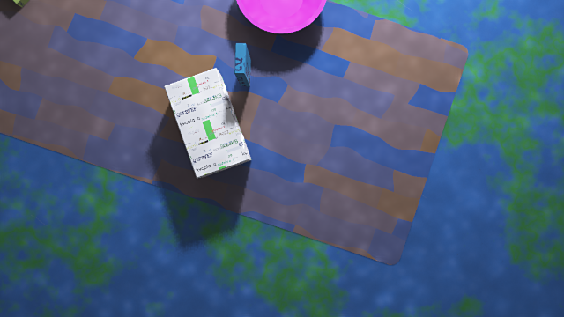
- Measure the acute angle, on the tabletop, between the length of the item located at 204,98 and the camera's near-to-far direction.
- 19°
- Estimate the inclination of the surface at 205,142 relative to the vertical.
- 90°
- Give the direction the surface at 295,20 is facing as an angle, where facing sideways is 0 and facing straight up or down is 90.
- 39°
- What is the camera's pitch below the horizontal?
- 89°
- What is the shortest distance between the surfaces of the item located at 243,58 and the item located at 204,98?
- 17 millimetres
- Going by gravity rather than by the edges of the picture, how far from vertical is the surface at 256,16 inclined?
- 38°
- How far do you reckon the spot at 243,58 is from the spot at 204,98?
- 63 millimetres
